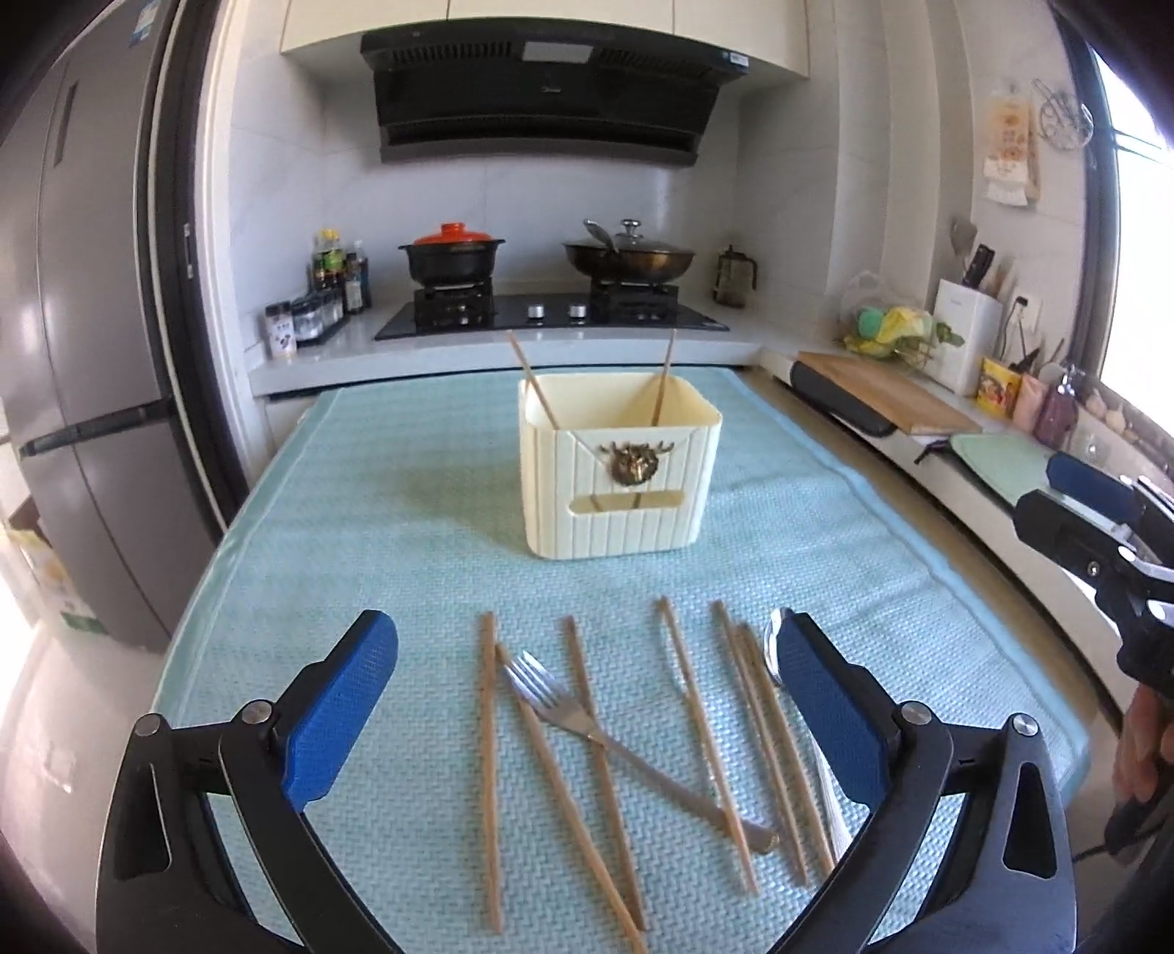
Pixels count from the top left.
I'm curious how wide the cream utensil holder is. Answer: 154 mm.
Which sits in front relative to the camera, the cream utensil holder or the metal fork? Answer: The metal fork.
